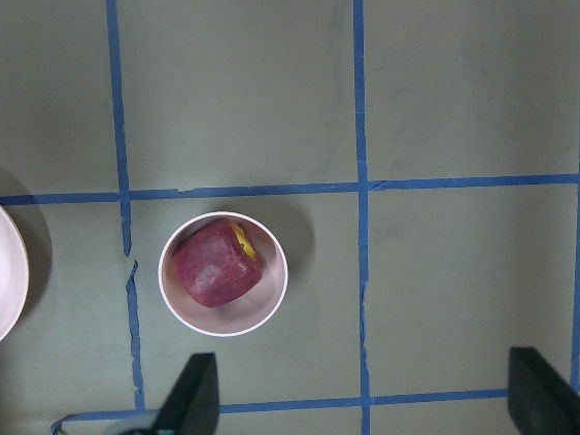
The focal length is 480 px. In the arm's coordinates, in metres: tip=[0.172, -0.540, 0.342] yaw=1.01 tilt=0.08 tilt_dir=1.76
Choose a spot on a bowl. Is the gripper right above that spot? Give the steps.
Bowl: pixel (238, 316)
Where the gripper would land: (320, 228)
Gap right in the image ≈ -0.085 m
Gap up in the image ≈ -0.083 m
Image right, in the arm's axes = (cos(yaw), sin(yaw)) = (cos(1.01), sin(1.01)) = (0.532, 0.847)
Image up, in the arm's axes = (-sin(yaw), cos(yaw)) = (-0.847, 0.532)
Move = gap right × image right + gap up × image up = -0.085 × (0.532, 0.847) + (-0.083) × (-0.847, 0.532) = (0.025, -0.116) m
Goal = tip + move = (0.172, -0.540) + (0.025, -0.116) = (0.197, -0.656) m
Length of the move = √(0.025² + (-0.116)²) = 0.119 m
Lined up (within 0.02 m)? 0.119 ≥ 0.02, so no
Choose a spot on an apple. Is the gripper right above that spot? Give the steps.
Apple: pixel (217, 262)
Where the gripper would land: (320, 228)
Gap right in the image ≈ -0.100 m
Gap up in the image ≈ -0.024 m
Image right, in the arm's axes = (cos(yaw), sin(yaw)) = (cos(1.01), sin(1.01)) = (0.532, 0.847)
Image up, in the arm's axes = (-sin(yaw), cos(yaw)) = (-0.847, 0.532)
Move = gap right × image right + gap up × image up = -0.100 × (0.532, 0.847) + (-0.024) × (-0.847, 0.532) = (-0.033, -0.097) m
Goal = tip + move = (0.172, -0.540) + (-0.033, -0.097) = (0.139, -0.637) m
Length of the move = √((-0.033)² + (-0.097)²) = 0.102 m
Lined up (within 0.02 m)? 0.102 ≥ 0.02, so no
